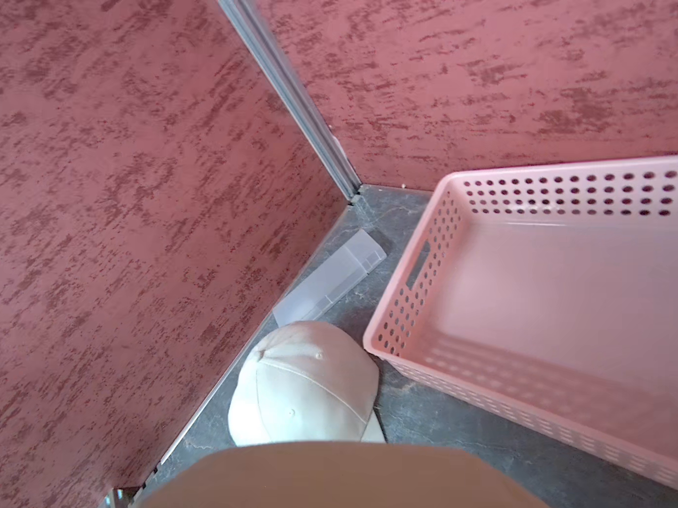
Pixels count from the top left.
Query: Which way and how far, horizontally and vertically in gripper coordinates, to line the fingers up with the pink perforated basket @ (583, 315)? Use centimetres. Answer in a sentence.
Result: The gripper should go 25.2 cm to the right and 8.6 cm down.
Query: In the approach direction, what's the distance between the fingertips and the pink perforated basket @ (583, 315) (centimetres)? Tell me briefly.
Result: 22.9 cm from the fingertips.
